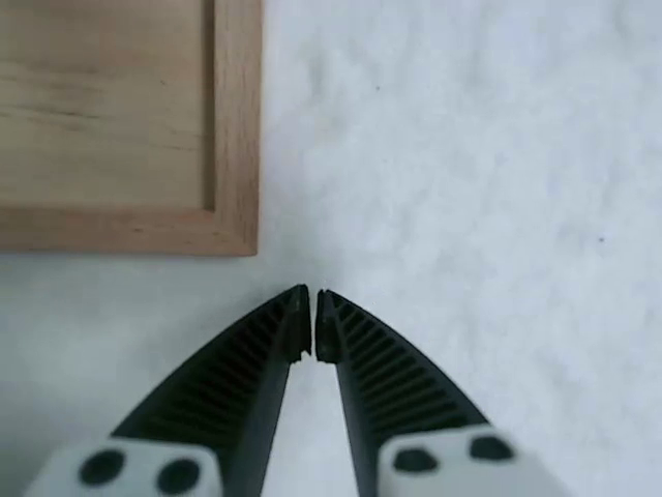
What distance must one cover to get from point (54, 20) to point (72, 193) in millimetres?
39

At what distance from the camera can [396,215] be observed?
0.120 metres

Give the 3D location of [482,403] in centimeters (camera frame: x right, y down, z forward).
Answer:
(4.0, 4.4, 13.3)

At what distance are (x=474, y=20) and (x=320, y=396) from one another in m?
0.104

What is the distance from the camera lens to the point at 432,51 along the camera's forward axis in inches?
4.41

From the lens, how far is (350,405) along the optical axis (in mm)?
91

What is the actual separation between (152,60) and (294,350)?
74 mm

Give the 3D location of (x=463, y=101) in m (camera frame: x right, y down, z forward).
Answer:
(0.030, -0.036, 0.115)

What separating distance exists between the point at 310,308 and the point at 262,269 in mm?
16

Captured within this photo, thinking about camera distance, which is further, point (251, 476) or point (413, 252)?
point (413, 252)

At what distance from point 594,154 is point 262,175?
85mm

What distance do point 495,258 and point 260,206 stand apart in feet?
0.208

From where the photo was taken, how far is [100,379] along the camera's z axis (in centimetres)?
12.5

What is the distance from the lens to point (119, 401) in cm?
12.6

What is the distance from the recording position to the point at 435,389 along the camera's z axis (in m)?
0.089

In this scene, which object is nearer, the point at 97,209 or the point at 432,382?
the point at 432,382

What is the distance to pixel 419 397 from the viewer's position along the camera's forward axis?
0.288 feet

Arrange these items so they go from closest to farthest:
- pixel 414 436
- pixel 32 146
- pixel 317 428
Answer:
pixel 414 436 → pixel 32 146 → pixel 317 428

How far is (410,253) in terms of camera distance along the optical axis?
0.402ft

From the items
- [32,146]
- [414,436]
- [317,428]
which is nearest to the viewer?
[414,436]

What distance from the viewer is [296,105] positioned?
113 millimetres

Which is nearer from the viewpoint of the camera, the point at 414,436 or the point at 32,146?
the point at 414,436

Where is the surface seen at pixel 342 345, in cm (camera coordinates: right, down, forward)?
(0.0, 2.1, 10.2)
